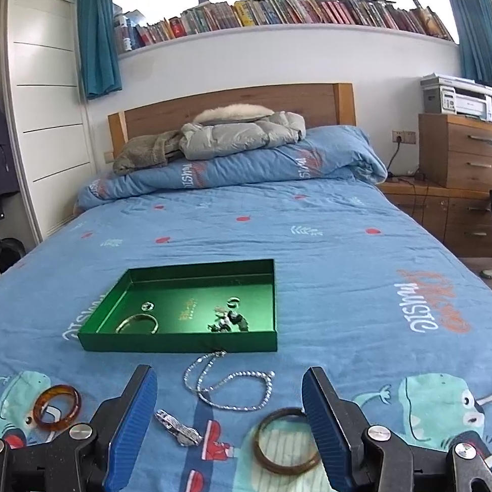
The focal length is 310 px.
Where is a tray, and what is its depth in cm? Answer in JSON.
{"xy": [182, 344], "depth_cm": 41.4}
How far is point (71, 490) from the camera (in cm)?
5.4
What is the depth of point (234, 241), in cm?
77.3
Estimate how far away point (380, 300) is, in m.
0.470
